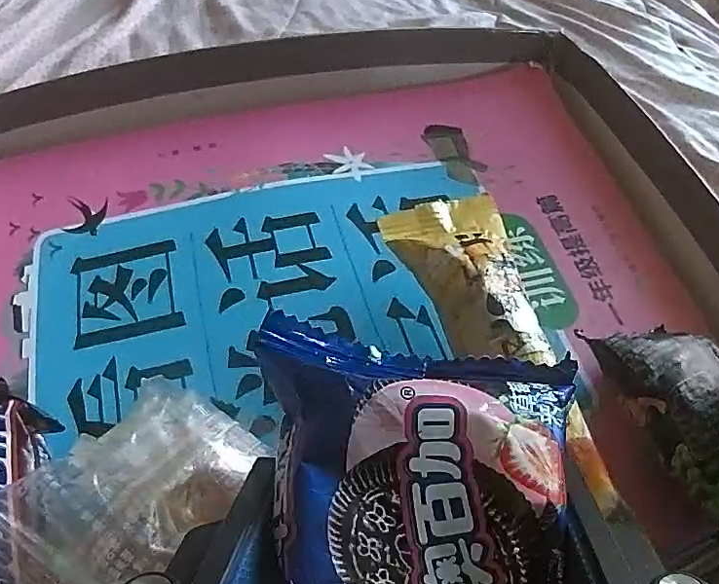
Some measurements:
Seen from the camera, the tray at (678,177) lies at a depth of 207 millimeters.
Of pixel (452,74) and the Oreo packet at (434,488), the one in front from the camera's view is the Oreo packet at (434,488).
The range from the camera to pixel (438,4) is 347 millimeters.
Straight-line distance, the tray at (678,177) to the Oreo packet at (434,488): 176 millimeters.
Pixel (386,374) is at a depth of 103 millimeters.
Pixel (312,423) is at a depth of 100 millimeters.
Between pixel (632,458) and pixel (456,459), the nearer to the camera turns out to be pixel (456,459).
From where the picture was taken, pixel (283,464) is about 100 millimeters away.
